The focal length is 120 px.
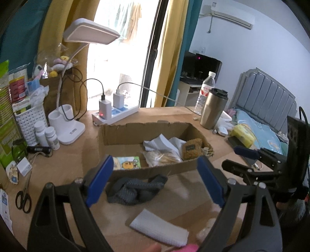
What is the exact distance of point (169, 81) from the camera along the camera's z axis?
1075 mm

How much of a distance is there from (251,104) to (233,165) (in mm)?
2193

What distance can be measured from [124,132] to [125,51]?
1501 mm

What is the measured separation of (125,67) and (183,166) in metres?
1.665

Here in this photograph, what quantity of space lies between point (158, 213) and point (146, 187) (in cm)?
6.1

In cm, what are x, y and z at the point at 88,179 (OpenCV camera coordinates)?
(-4.8, 4.0, 7.2)

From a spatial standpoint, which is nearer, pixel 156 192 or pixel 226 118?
pixel 156 192

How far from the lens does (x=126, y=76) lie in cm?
166.1

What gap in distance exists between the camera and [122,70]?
1.577 meters

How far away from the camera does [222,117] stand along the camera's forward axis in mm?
549

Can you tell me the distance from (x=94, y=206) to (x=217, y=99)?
0.486 m

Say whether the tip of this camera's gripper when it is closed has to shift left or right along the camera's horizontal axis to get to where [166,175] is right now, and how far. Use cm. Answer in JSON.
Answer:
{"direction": "right", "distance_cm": 2.8}

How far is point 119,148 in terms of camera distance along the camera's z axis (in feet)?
0.980

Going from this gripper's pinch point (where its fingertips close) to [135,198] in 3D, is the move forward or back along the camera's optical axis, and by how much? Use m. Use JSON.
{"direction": "forward", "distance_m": 0.062}

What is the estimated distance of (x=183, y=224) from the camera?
0.540 feet

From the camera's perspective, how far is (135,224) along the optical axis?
14.6cm

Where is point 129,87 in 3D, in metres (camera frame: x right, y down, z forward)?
(-0.387, -0.588, 1.761)

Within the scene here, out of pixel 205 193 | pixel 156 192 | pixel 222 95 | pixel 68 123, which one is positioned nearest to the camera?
pixel 156 192

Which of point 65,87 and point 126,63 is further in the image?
point 126,63

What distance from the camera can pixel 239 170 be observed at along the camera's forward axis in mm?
129

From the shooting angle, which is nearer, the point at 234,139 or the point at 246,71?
the point at 234,139

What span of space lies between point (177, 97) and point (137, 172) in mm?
1262

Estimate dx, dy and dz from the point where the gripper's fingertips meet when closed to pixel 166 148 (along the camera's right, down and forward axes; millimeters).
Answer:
(32, 23, 168)

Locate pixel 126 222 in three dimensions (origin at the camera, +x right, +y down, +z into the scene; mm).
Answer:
(-50, 174, 157)

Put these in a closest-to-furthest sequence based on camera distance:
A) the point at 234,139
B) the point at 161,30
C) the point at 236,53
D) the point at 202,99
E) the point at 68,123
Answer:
the point at 68,123 < the point at 234,139 < the point at 202,99 < the point at 161,30 < the point at 236,53

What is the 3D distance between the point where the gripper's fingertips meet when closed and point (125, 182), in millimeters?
110

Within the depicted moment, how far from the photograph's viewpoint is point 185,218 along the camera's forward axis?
17.7cm
